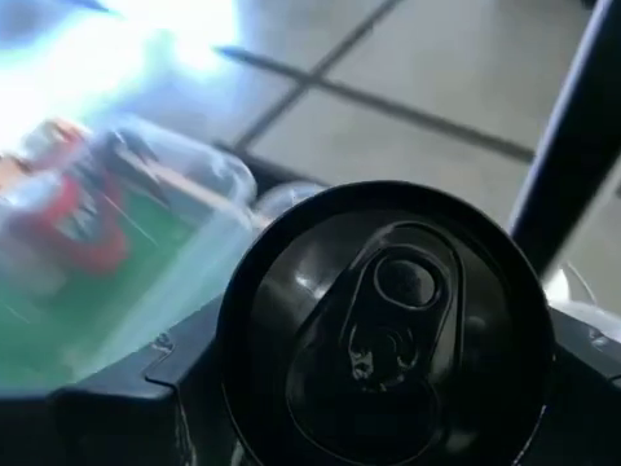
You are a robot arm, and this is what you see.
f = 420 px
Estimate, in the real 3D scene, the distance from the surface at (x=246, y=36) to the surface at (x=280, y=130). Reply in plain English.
A string stretched from the surface at (x=246, y=36) to the surface at (x=280, y=130) would measure 31.5 inches.
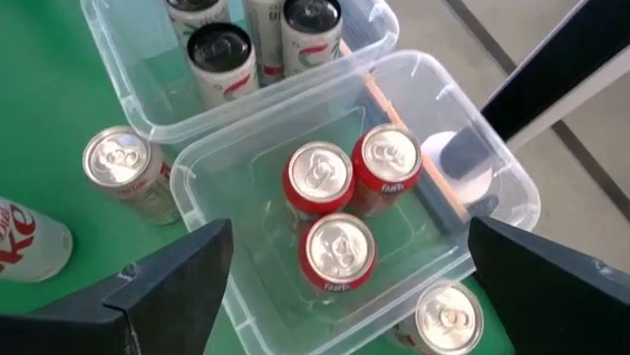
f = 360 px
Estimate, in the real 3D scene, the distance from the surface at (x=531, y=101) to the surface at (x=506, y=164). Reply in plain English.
A string stretched from the surface at (x=531, y=101) to the surface at (x=506, y=164) would measure 27.7 inches.
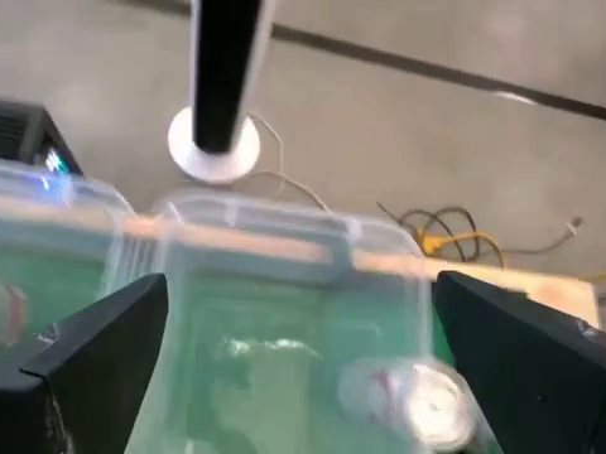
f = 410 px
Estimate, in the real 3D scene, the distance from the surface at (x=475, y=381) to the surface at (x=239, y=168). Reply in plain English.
A string stretched from the surface at (x=475, y=381) to the surface at (x=239, y=168) would measure 50.6 inches.
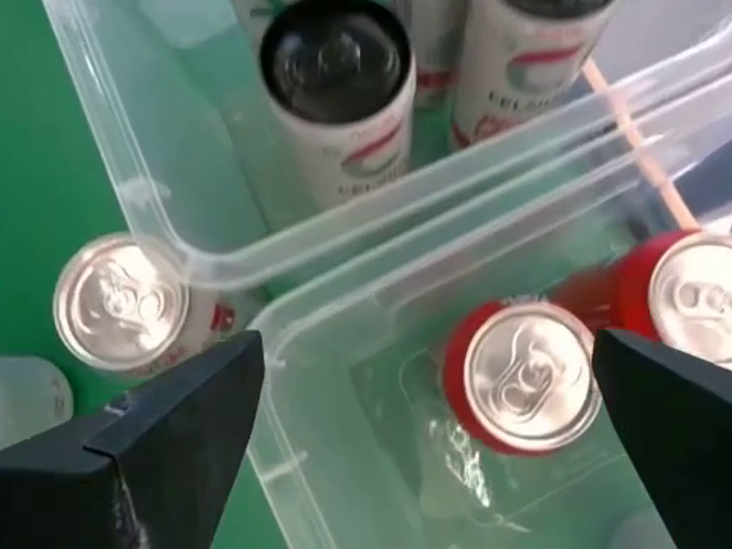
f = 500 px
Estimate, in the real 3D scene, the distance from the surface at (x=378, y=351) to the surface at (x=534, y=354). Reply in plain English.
A string stretched from the surface at (x=378, y=351) to the surface at (x=534, y=354) would measure 5.4 inches.
